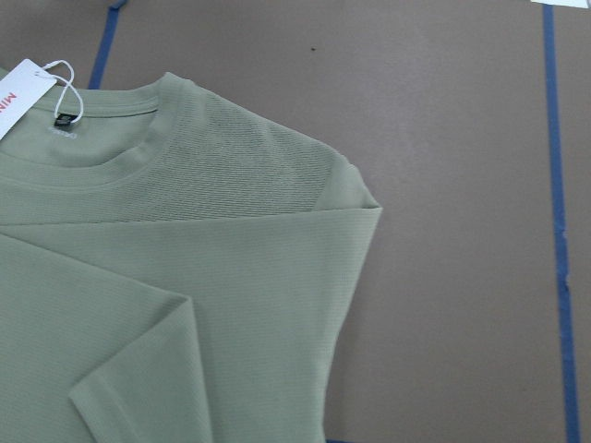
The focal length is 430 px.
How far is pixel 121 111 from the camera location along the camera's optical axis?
1.189ft

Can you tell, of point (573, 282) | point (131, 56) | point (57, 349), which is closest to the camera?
point (57, 349)

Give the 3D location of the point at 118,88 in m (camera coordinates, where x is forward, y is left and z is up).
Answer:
(0.371, 0.155, 0.115)

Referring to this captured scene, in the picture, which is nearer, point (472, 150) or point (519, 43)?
point (472, 150)

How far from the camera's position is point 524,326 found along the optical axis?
1.065 ft

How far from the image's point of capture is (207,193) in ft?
1.138

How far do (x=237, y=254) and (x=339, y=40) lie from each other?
0.217m

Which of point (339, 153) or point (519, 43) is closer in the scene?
point (339, 153)

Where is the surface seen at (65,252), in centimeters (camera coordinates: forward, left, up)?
(32.8, 17.8, -2.5)

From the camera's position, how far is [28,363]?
0.304 meters

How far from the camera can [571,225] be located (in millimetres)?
347

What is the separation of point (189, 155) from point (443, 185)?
0.697ft

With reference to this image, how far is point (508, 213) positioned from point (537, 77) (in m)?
0.136

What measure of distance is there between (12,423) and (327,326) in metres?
0.228

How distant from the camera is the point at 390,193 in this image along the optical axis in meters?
0.351

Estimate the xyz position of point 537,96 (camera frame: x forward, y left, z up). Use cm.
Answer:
(37.9, -21.5, 11.0)

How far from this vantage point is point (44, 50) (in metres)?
0.379

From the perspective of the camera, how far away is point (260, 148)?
0.357 metres

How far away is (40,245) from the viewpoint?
0.329 m

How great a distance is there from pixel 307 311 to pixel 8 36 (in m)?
0.361

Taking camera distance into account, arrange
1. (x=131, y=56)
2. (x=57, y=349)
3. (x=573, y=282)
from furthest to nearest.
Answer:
(x=131, y=56) → (x=573, y=282) → (x=57, y=349)

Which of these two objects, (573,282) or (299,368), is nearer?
(299,368)

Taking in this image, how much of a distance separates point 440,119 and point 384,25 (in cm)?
10.6
